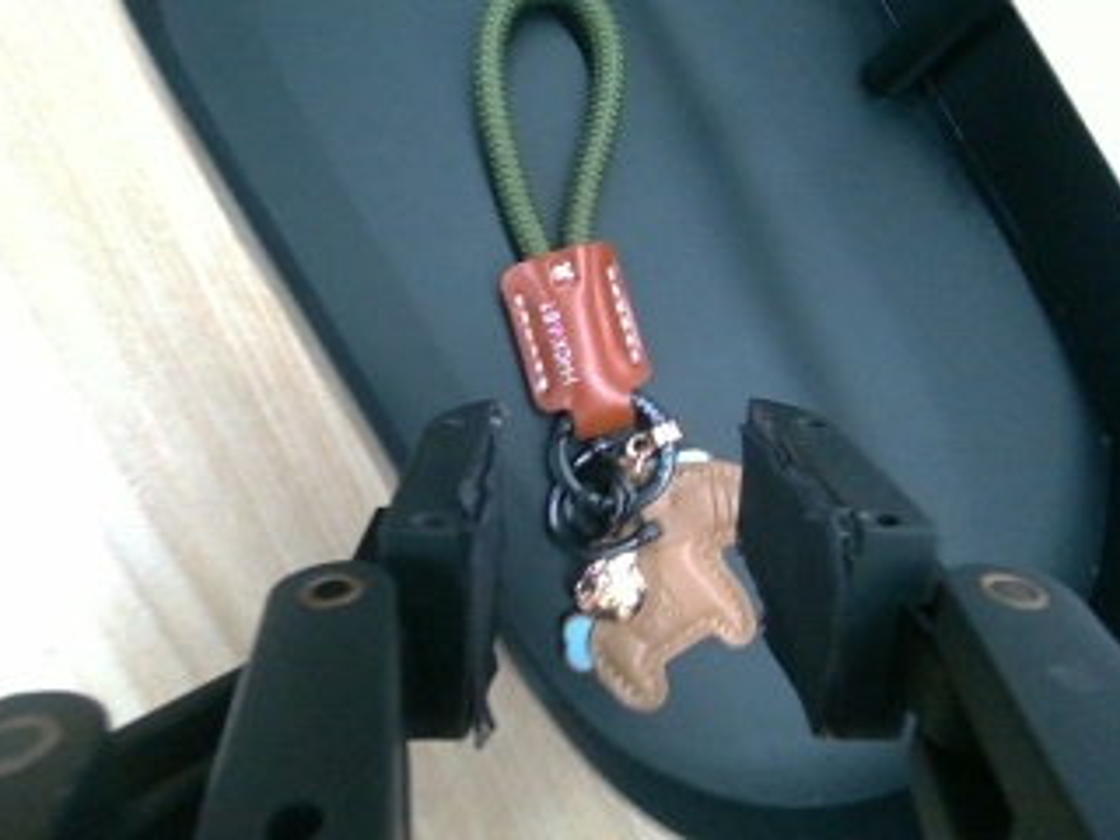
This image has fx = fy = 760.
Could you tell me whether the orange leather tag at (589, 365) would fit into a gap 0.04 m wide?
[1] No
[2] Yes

[2]

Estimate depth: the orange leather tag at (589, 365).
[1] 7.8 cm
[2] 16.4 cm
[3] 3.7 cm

[2]

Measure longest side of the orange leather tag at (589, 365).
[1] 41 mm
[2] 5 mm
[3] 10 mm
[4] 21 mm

[1]

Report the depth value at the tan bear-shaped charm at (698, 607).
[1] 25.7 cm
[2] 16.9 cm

[2]

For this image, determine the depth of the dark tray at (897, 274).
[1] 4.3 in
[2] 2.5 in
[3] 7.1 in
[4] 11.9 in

[3]

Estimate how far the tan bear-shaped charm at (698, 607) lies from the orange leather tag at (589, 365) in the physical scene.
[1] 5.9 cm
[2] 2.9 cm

[1]

